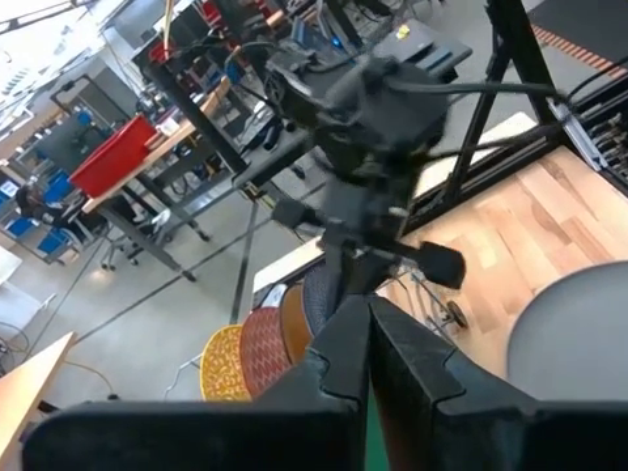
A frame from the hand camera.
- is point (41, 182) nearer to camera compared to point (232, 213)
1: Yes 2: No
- 2
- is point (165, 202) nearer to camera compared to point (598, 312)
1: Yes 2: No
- 2
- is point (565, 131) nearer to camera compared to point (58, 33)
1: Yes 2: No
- 1
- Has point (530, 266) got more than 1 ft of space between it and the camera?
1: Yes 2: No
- 1
